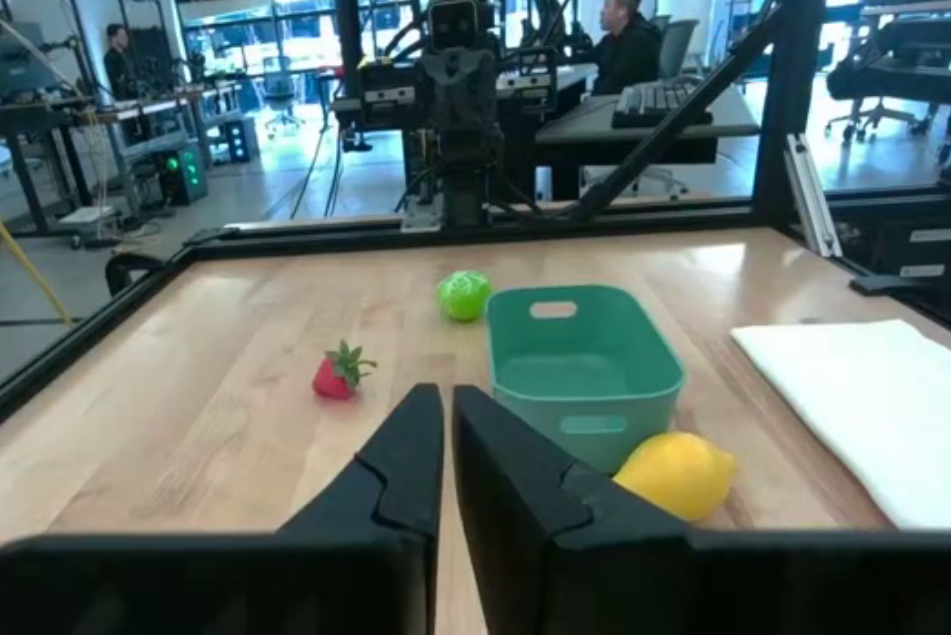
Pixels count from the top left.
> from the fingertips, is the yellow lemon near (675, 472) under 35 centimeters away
yes
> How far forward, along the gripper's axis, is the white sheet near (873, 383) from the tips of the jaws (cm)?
23.7 centimeters
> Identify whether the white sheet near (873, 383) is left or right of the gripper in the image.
right
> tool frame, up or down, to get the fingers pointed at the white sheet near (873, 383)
down
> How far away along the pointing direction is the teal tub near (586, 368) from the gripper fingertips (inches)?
11.6 inches
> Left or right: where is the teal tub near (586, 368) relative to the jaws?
right
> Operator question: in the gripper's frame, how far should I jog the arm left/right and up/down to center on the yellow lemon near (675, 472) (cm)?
12.2 centimeters to the right, 11.0 centimeters down
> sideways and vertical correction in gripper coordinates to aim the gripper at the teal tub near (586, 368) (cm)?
12.8 centimeters to the right, 12.9 centimeters down
